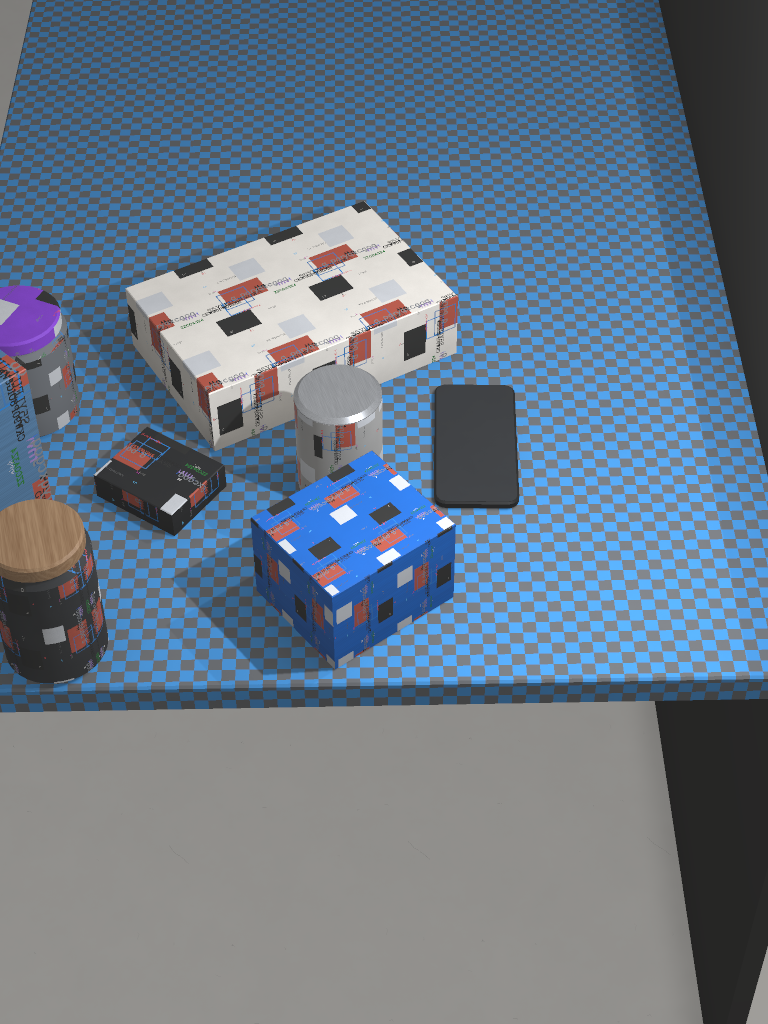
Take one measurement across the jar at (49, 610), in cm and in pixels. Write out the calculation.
Physical size ≈ 14.9 cm
Edge pixels: (30, 500), (62, 681)
Apparent size = √((62 − 30)² + (681 − 500)²) = 184 px
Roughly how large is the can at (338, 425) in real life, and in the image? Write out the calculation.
Physical size ≈ 8.7 cm
Edge pixels: (335, 364), (341, 466)
Apparent size = √((341 − 335)² + (466 − 364)²) = 102 px
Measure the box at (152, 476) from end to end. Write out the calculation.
Physical size ≈ 9.2 cm
Edge pixels: (114, 456), (207, 504)
Apparent size = √((207 − 114)² + (504 − 456)²) = 105 px
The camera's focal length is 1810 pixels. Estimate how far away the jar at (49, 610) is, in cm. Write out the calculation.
Depth = focal length × physical size / apparent size = 1810 × 14.9 / 184 = 146.6 cm
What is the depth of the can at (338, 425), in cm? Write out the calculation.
Depth = focal length × physical size / apparent size = 1810 × 8.7 / 102 = 154.4 cm
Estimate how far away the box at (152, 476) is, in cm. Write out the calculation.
Depth = focal length × physical size / apparent size = 1810 × 9.2 / 105 = 158.6 cm
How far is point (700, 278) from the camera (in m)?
1.781
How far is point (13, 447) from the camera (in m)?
1.430
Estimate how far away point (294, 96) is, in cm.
200.5
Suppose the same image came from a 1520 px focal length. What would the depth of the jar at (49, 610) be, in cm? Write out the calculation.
Depth = focal length × physical size / apparent size = 1520 × 14.9 / 184 = 123.1 cm
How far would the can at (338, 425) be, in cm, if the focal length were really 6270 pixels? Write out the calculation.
Depth = focal length × physical size / apparent size = 6270 × 8.7 / 102 = 534.8 cm
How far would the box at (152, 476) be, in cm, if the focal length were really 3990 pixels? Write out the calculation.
Depth = focal length × physical size / apparent size = 3990 × 9.2 / 105 = 349.6 cm
